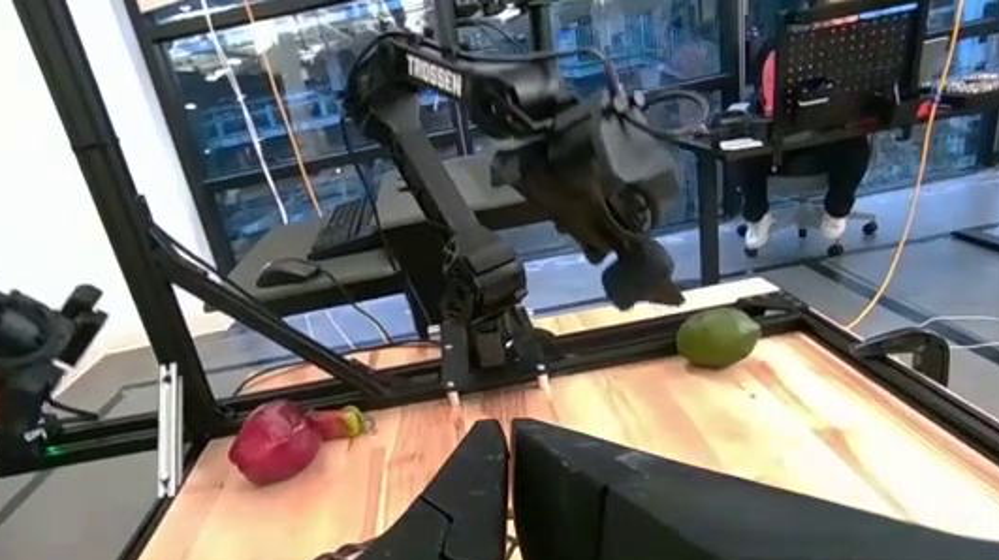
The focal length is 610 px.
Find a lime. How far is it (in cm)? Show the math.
Position in the image: (721, 331)
Endpoints: (718, 309), (718, 367)
Size in pixels = 367 - 309 = 58 px
Actual size ≈ 6.3 cm
Distance from the camera = focal length * actual size / size in pixels = 610 * 6.3 / 58 = 66.3 cm
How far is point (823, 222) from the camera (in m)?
2.997
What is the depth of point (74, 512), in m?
2.187
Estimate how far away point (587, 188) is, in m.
0.544
